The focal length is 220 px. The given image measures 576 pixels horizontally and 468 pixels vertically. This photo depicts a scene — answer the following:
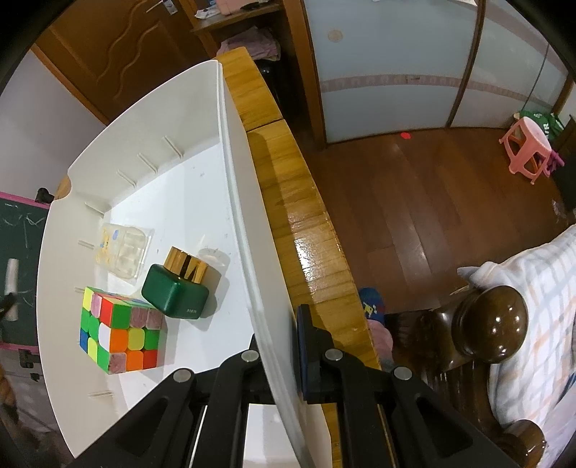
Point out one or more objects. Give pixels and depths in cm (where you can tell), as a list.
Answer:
- colour cube (121, 329): 11.3 cm
- clear blister pack (124, 250)
- gold cap (176, 261): 13.1 cm

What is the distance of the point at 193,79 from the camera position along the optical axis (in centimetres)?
13.1

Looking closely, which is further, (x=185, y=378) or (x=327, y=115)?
(x=327, y=115)

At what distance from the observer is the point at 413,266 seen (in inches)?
29.44

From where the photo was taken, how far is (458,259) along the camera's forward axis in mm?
714

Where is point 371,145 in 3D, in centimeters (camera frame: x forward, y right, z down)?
(91.7, 38.0, -51.7)

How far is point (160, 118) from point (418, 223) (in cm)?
89.6

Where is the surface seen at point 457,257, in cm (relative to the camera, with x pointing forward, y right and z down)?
(71.6, 67.1, 1.3)

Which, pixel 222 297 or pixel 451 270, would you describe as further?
pixel 451 270

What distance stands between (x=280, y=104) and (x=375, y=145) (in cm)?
50.0

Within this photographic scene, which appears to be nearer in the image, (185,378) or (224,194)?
(185,378)

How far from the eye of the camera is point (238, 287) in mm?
152

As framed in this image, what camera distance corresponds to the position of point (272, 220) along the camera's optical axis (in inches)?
6.53

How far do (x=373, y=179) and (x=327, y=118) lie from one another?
0.326 metres

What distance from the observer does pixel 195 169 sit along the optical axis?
0.194 m

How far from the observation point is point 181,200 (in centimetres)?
18.7

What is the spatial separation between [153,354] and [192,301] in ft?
0.236

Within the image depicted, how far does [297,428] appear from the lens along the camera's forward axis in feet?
0.160
